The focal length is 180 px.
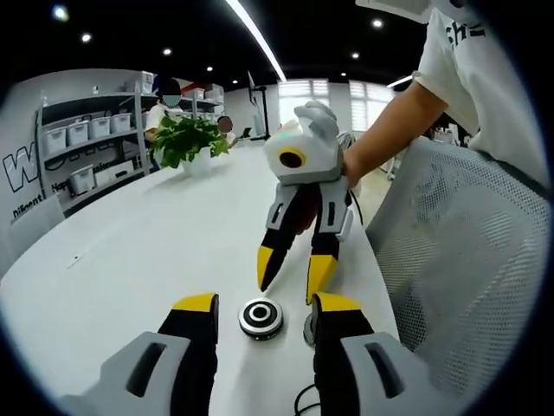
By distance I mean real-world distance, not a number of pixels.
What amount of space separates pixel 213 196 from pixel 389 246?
0.459 m

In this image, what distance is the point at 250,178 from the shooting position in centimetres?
65.5

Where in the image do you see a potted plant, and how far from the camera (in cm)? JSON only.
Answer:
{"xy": [187, 138], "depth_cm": 67.3}

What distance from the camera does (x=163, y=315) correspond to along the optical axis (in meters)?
0.156

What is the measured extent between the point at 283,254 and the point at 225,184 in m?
0.466

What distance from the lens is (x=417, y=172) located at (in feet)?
0.698

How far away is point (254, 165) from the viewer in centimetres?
89.3

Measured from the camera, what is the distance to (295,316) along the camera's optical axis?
16.2cm

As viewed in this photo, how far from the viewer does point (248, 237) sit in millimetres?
306

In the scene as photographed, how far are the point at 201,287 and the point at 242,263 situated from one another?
68mm

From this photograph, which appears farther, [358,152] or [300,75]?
[300,75]

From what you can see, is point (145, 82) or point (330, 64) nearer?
point (145, 82)

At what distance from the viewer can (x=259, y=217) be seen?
36.8 centimetres

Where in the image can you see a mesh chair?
[451, 261]

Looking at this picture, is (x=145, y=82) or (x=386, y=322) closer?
(x=386, y=322)

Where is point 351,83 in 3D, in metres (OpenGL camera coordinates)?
(2.455, 3.959, -4.308)

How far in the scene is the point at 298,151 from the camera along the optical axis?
6.47 inches

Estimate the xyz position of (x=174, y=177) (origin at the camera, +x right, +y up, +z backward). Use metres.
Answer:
(-0.512, 0.175, -0.851)

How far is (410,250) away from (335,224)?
0.452 ft
